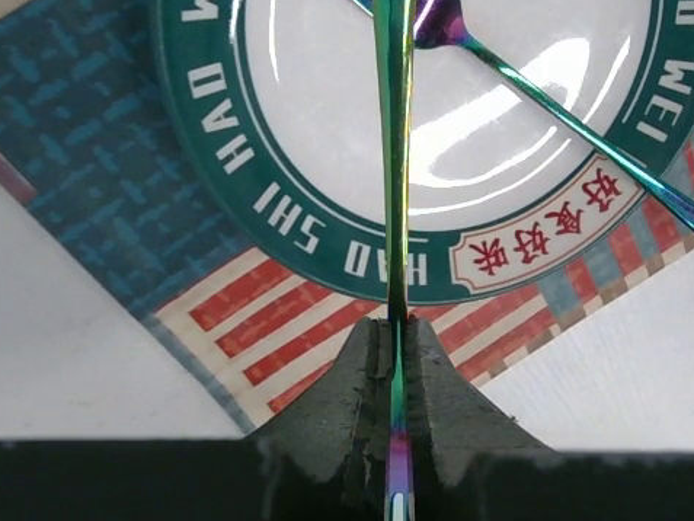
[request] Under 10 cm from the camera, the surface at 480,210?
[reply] Nope
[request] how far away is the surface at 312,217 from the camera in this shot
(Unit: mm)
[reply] 228 mm, roughly.
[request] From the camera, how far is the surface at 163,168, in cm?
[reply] The depth is 22.2 cm.
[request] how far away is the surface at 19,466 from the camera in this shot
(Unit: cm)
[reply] About 3.4 cm from the camera.
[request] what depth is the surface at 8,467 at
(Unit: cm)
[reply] Close to 3.4 cm.
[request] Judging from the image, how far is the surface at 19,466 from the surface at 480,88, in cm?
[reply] Approximately 21.5 cm.
